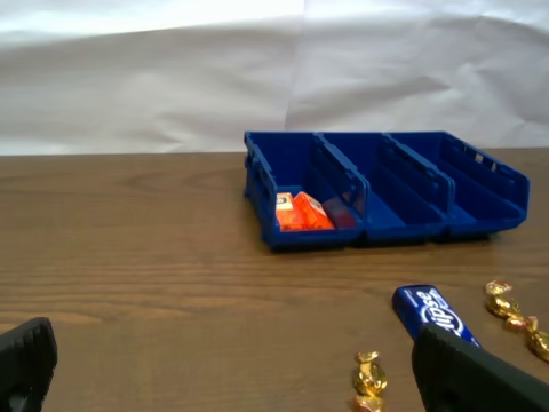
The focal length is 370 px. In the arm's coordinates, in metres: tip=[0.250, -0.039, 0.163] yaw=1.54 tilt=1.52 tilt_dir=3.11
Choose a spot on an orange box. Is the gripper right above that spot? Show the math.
Orange box: at (288, 216)
Where the gripper would land: below the image
Offset right in the image: about 0.057 m
Offset up in the image: about 0.287 m
Image right, in the arm's axes = (cos(yaw), sin(yaw)) = (cos(1.54), sin(1.54)) = (0.031, 1.000)
Image up, in the arm's axes = (-sin(yaw), cos(yaw)) = (-1.000, 0.031)
Move = offset right * image right + offset up * image up = 0.057 * (0.031, 1.000) + 0.287 * (-1.000, 0.031) = (-0.285, 0.066) m
Target = tip + move = (0.250, -0.039) + (-0.285, 0.066) = (-0.035, 0.027) m
Distance to move = sqrt((-0.285)^2 + 0.066^2) = 0.293 m
Lined up (within 0.02 m)? 0.293 >= 0.02, so no
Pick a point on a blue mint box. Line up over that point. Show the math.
Blue mint box: at (421, 307)
Where the gripper would land: below the image
Offset right in the image: about 0.163 m
Offset up in the image: about 0.173 m
Image right, in the arm's axes = (cos(yaw), sin(yaw)) = (cos(1.54), sin(1.54)) = (0.031, 1.000)
Image up, in the arm's axes = (-sin(yaw), cos(yaw)) = (-1.000, 0.031)
Move = offset right * image right + offset up * image up = 0.163 * (0.031, 1.000) + 0.173 * (-1.000, 0.031) = (-0.168, 0.168) m
Target = tip + move = (0.250, -0.039) + (-0.168, 0.168) = (0.082, 0.129) m
Distance to move = sqrt((-0.168)^2 + 0.168^2) = 0.238 m
Already lined up (within 0.02 m)? 0.238 >= 0.02, so no
